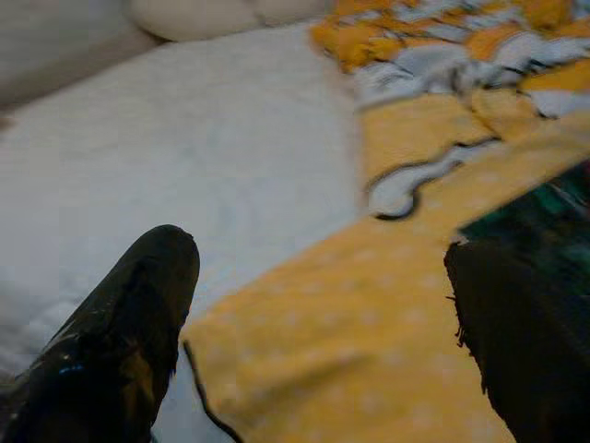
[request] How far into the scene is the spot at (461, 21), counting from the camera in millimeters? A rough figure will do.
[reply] 730
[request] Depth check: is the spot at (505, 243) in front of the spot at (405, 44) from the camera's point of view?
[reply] Yep
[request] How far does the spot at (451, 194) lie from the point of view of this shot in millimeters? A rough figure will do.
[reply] 254
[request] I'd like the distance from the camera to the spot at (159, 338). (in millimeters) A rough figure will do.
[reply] 72
